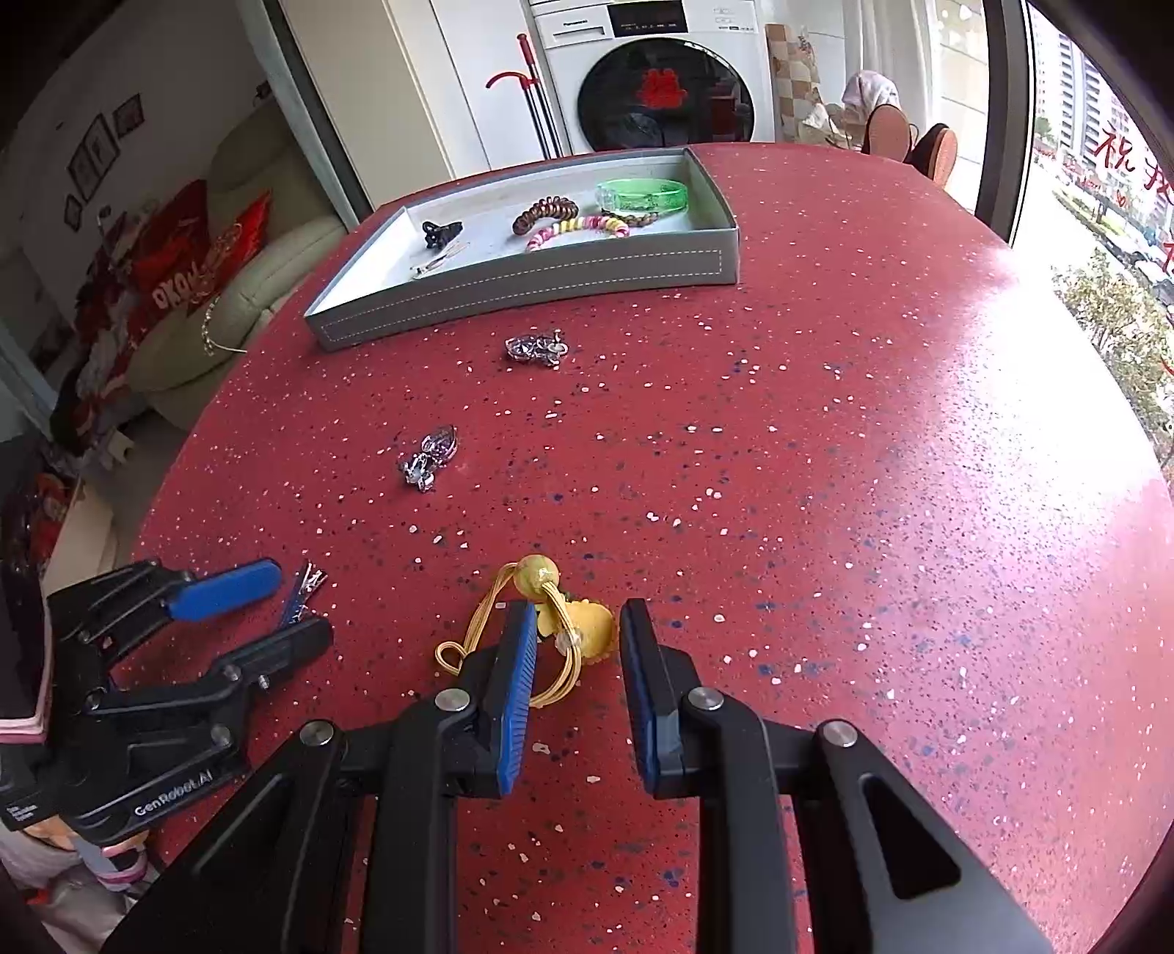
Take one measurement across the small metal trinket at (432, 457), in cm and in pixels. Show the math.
True size ≈ 3.1 cm
Opposite edges: (408, 483), (456, 434)
Size in the image = √((456 − 408)² + (483 − 434)²) = 69 px
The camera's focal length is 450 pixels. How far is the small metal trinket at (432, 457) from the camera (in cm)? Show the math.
Depth = focal length × true size ÷ size in the image = 450 × 3.1 ÷ 69 = 20.2 cm
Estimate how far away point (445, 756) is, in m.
0.07
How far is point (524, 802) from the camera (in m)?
0.12
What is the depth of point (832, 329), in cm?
19.6
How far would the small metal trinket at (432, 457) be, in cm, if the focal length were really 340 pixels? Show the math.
Depth = focal length × true size ÷ size in the image = 340 × 3.1 ÷ 69 = 15.3 cm
